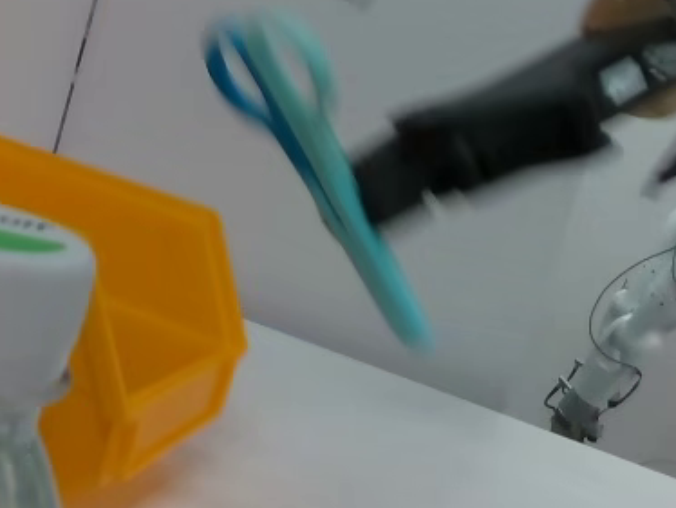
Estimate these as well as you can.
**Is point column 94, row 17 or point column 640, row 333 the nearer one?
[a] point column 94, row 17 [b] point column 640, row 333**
[a]

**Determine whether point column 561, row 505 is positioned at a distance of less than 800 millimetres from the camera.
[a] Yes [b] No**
[a]

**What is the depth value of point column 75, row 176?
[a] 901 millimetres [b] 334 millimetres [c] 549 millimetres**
[c]

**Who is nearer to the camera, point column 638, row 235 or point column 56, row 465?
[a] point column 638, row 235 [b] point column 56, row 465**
[b]

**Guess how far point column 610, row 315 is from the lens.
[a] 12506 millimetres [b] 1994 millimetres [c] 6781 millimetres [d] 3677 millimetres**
[b]

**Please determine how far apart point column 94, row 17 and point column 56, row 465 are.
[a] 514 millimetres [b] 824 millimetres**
[a]

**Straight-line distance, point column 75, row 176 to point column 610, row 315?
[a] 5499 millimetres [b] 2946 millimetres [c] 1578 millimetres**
[c]

